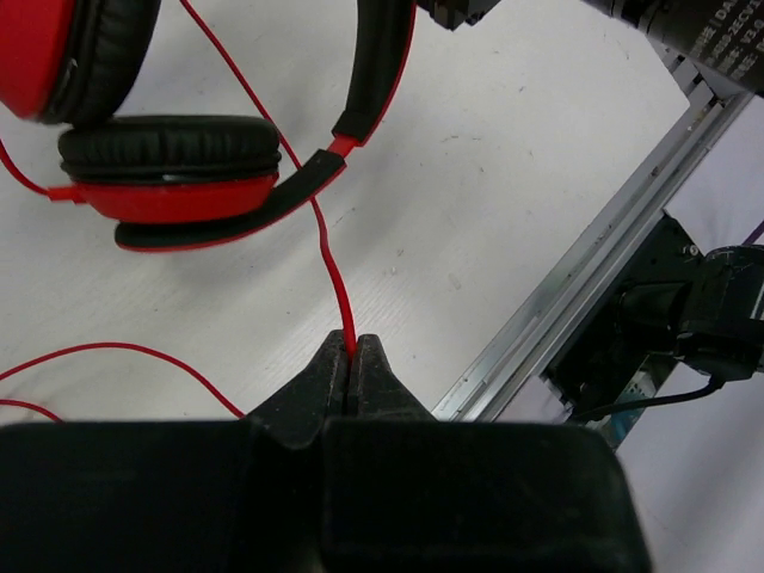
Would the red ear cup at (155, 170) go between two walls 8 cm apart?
Yes.
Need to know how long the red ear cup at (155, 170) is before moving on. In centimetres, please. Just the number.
8.1
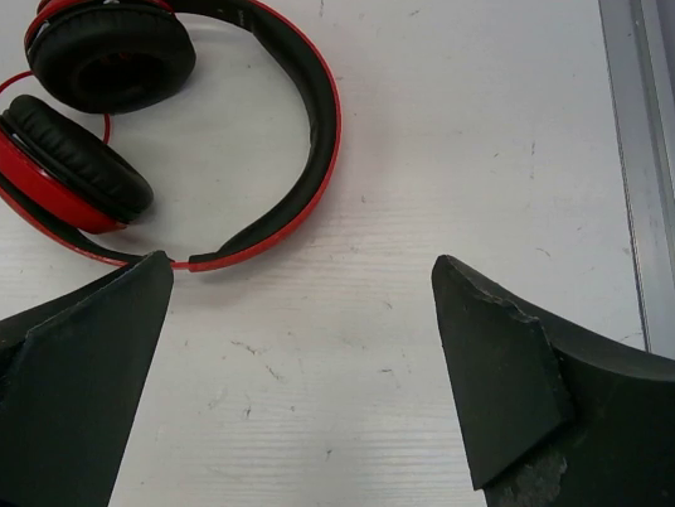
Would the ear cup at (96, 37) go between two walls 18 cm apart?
Yes.
